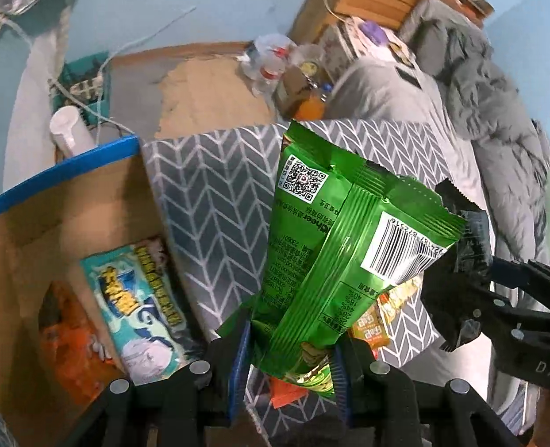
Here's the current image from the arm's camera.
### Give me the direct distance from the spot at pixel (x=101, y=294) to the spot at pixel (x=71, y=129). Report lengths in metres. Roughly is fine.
0.78m

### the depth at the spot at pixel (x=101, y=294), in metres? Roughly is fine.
0.23m

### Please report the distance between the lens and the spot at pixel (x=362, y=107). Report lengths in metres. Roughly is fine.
0.94m

